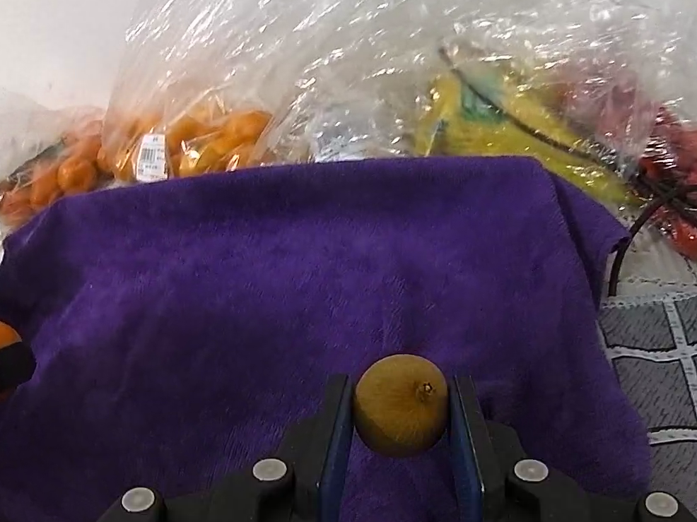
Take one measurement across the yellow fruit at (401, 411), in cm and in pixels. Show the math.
Physical size ≈ 2.7 cm
Edges: (401, 354), (401, 456)
Apparent size = 456 − 354 = 102 px
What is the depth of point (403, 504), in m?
0.132
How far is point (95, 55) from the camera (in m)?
0.312
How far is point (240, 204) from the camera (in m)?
0.233
